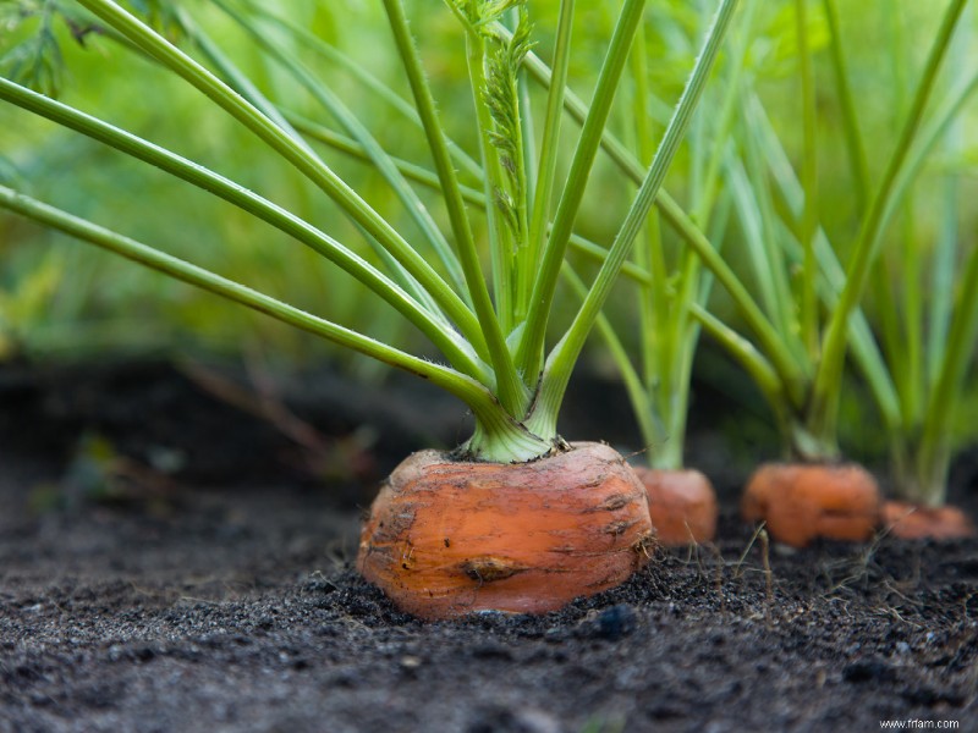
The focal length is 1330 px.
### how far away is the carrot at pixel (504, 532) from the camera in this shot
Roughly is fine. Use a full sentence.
The carrot at pixel (504, 532) sits 20 centimetres from the camera.

